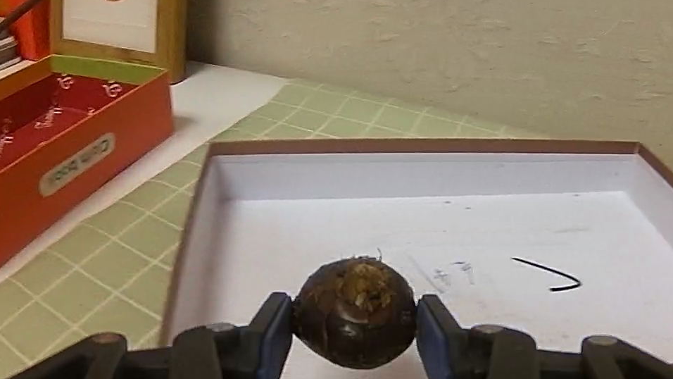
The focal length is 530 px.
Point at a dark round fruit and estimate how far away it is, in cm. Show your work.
Position in the image: (355, 312)
Edge pixels: (305, 282), (410, 342)
Size in pixels = √((410 - 305)² + (342 - 282)²) = 121 px
True size ≈ 3.4 cm
Depth = focal length · true size / size in pixels = 530 · 3.4 / 121 = 14.9 cm
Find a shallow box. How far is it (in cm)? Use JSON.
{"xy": [465, 216], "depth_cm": 35.9}
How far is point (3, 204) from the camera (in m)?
0.277
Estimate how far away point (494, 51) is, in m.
0.488
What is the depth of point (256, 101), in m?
0.517
